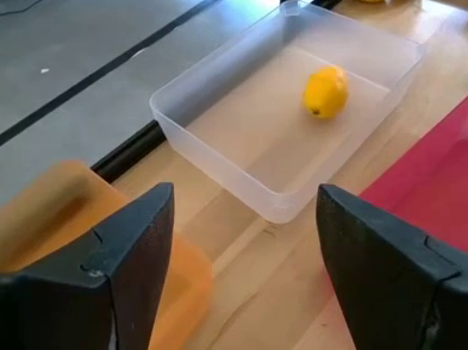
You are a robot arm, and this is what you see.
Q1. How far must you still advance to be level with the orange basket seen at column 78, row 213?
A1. 24.3 centimetres

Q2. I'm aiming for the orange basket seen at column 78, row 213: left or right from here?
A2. left

